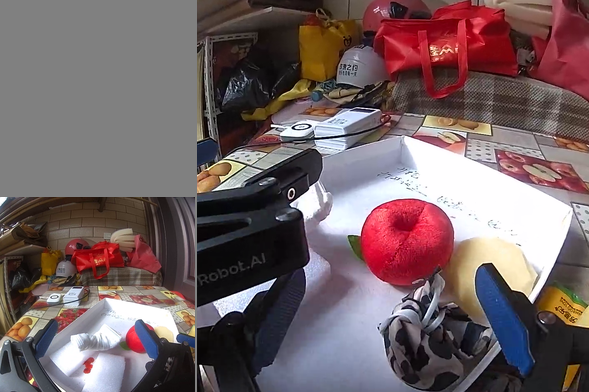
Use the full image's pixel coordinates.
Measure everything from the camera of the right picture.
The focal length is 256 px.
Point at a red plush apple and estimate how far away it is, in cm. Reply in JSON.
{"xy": [408, 242], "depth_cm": 16.3}
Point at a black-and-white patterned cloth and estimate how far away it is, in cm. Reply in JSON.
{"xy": [430, 343], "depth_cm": 11.2}
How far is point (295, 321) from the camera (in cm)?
15.3
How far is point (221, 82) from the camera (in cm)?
81.5
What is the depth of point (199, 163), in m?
0.151
